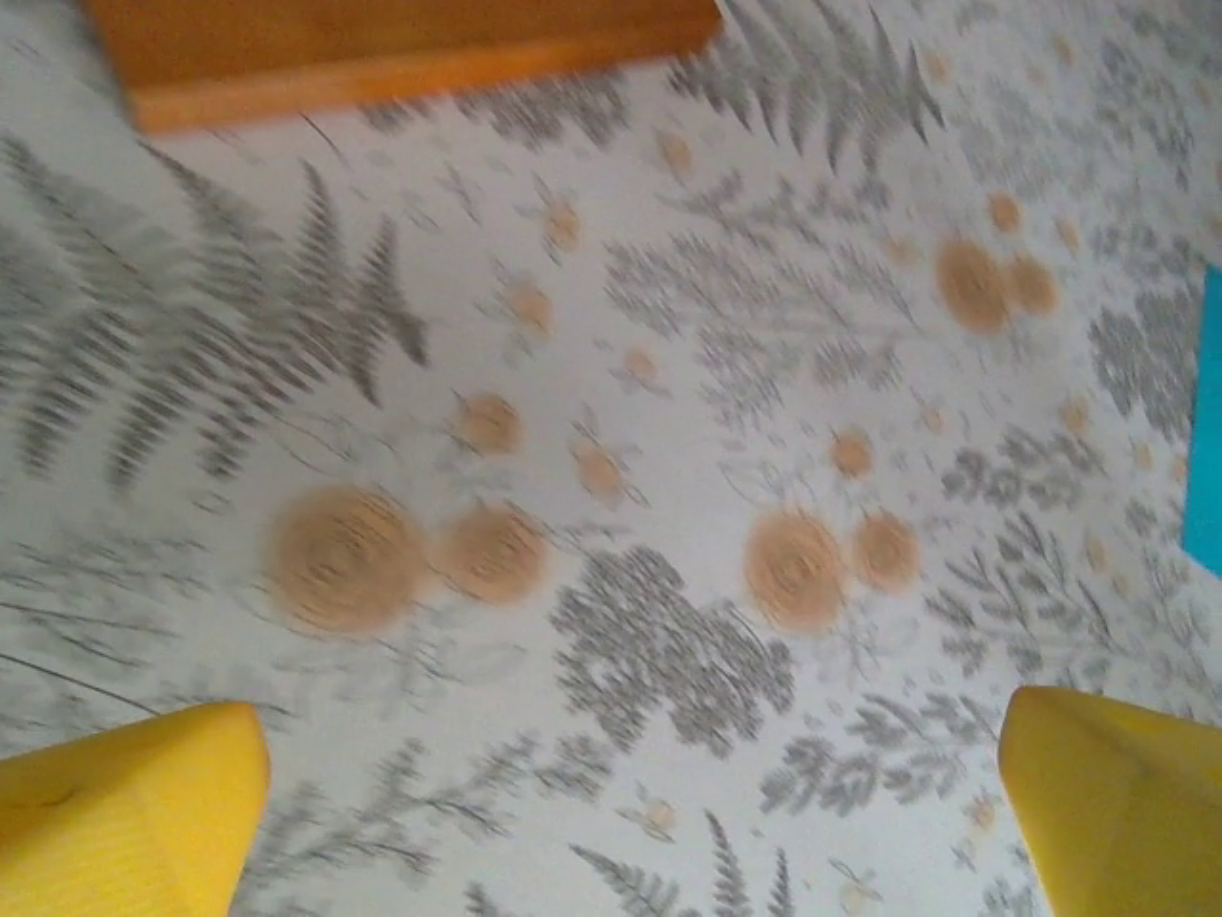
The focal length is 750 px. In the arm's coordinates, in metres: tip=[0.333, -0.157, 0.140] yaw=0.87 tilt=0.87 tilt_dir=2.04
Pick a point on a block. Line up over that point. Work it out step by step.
Block: pixel (197, 62)
Where the gripper would land: (440, 725)
Offset right in the picture ≈ -0.083 m
Offset up in the picture ≈ 0.172 m
Picture right, in the arm's axes = (cos(yaw), sin(yaw)) = (cos(0.87), sin(0.87)) = (0.645, 0.764)
Picture up, in the arm's axes = (-sin(yaw), cos(yaw)) = (-0.764, 0.645)
Move = offset right × picture right + offset up × picture up = -0.083 × (0.645, 0.764) + 0.172 × (-0.764, 0.645) = (-0.185, 0.048) m
New position = tip + move = (0.333, -0.157) + (-0.185, 0.048) = (0.148, -0.109) m
Distance to move = √((-0.185)² + 0.048²) = 0.191 m
Already lined up (within 0.02 m)? 0.191 ≥ 0.02, so no
